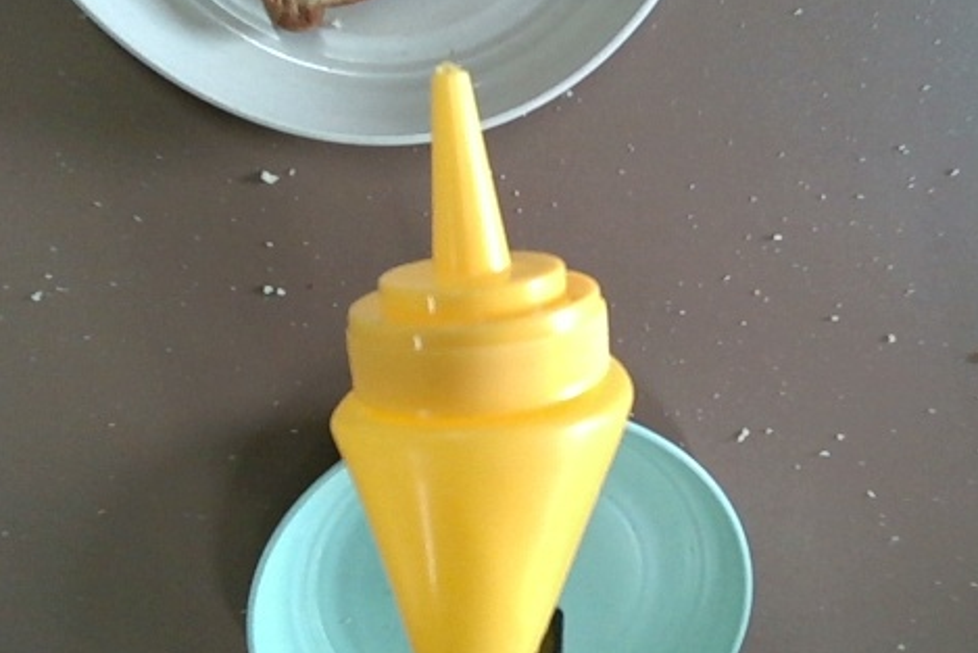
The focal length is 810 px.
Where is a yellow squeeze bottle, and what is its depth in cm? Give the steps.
Position in the image: (478, 422)
Opposite edges: (332, 428), (595, 500)
Size in pixels = √((595 − 332)² + (500 − 428)²) = 273 px
Real size ≈ 3.9 cm
Depth = focal length × real size / size in pixels = 810 × 3.9 / 273 = 11.6 cm
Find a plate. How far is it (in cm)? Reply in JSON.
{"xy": [530, 9], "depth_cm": 24.8}
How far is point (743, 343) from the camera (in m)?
0.32
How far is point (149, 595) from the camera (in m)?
0.32
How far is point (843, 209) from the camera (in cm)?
29.9
